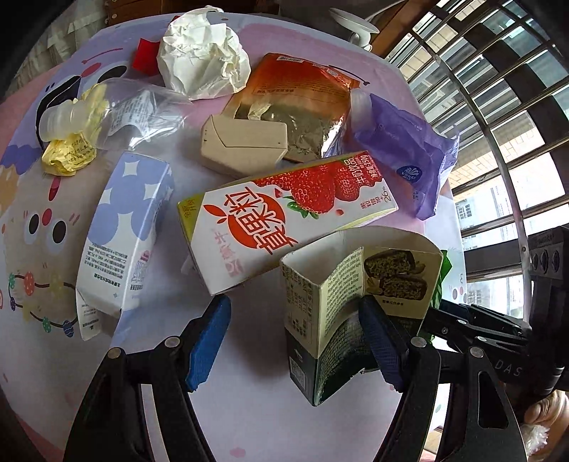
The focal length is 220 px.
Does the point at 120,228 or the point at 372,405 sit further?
the point at 372,405

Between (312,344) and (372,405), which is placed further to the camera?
(372,405)

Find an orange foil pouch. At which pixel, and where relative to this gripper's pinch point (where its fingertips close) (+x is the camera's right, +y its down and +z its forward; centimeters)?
[302,96], offset (0.7, -14.3, 0.3)

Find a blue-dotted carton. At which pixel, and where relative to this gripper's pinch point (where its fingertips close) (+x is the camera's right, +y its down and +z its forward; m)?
[125,242], offset (-0.074, -0.036, -0.056)

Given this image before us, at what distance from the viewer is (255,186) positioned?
0.298ft

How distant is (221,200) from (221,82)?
109mm

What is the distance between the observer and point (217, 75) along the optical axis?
11.4 cm

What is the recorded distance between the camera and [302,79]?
5.32 inches

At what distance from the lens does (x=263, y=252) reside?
0.085 metres

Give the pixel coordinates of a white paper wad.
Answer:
(203,53)

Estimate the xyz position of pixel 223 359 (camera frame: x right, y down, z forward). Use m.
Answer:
(-0.039, 0.065, 0.106)

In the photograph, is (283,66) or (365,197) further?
(283,66)

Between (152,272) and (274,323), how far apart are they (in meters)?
0.076

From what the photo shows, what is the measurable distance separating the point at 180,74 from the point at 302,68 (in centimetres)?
9.7

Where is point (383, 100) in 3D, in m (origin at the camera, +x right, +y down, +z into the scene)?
(0.067, -0.106, 0.126)

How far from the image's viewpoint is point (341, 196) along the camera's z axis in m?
0.102

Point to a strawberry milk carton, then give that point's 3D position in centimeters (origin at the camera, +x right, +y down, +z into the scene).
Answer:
(285, 217), at (-0.4, -1.1, 9.1)

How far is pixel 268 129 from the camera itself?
116 millimetres

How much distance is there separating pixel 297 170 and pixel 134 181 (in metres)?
0.078

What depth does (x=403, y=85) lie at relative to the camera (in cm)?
24.0

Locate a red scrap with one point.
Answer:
[144, 57]

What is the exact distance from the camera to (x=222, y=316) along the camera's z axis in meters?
0.094

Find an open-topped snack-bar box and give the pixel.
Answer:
(341, 284)
